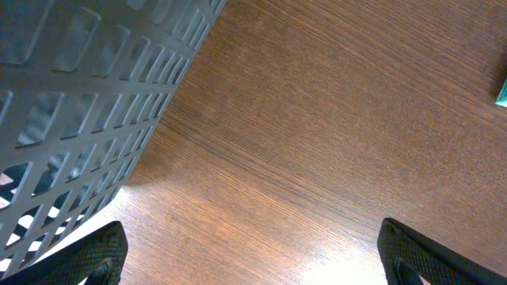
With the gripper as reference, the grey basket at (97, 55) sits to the left.
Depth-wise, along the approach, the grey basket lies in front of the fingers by 51 millimeters.
